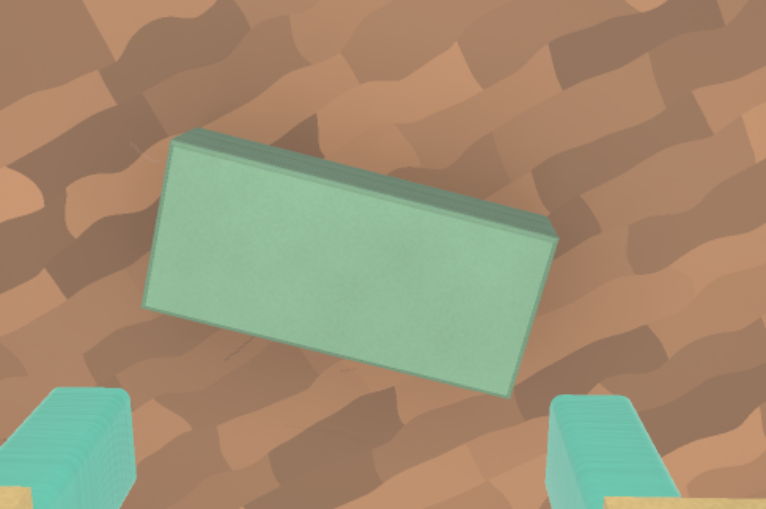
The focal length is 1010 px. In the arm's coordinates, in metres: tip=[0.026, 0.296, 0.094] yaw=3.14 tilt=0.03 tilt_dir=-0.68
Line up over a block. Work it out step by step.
Block: pixel (346, 261)
Going straight down, the gripper lands at: (374, 290)
Offset right in the image ≈ -0.007 m
Offset up in the image ≈ 0.006 m
Image right, in the arm's axes = (cos(yaw), sin(yaw)) = (cos(3.14), sin(3.14)) = (-1.000, 0.002)
Image up, in the arm's axes = (-sin(yaw), cos(yaw)) = (-0.002, -1.000)
Move = offset right × image right + offset up × image up = -0.007 × (-1.000, 0.002) + 0.006 × (-0.002, -1.000) = (0.007, -0.006) m
Target = tip + move = (0.026, 0.296) + (0.007, -0.006) = (0.033, 0.290) m
Distance to move = √(0.007² + (-0.006)²) = 0.009 m
Already lined up (within 0.02 m)? 0.009 < 0.02, so yes
